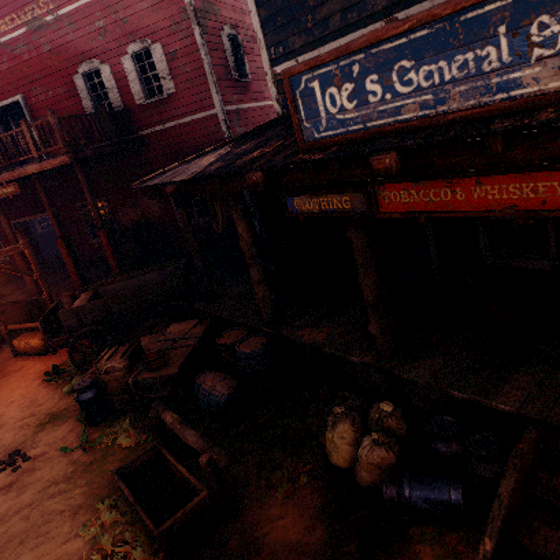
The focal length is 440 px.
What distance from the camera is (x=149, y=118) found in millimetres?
13679

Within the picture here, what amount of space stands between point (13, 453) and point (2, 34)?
13.5 m

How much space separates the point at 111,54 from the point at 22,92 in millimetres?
4016

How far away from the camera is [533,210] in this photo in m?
3.33

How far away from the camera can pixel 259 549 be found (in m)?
4.89

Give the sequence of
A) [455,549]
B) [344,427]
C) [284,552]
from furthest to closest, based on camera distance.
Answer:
[344,427] → [284,552] → [455,549]

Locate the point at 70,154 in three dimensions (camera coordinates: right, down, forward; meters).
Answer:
(-5.39, -3.29, 11.33)

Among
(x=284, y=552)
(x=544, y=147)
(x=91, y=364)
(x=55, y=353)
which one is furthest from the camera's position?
(x=55, y=353)

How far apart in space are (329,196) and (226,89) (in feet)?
32.1

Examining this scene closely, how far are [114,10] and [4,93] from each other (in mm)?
5527

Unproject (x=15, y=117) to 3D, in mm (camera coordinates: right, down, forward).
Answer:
(-10618, -6622, 17663)

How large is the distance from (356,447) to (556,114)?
416cm

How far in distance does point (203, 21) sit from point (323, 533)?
509 inches

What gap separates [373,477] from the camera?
5118mm

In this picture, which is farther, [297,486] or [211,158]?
[211,158]

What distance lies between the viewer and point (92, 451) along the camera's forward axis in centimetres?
742

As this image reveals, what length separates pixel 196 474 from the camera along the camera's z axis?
245 inches

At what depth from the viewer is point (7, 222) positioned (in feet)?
45.5

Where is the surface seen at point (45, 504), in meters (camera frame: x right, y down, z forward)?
(-3.32, 3.17, 6.53)

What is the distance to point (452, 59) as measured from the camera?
10.8 feet

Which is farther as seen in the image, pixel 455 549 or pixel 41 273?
pixel 41 273

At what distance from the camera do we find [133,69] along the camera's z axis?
1312 centimetres
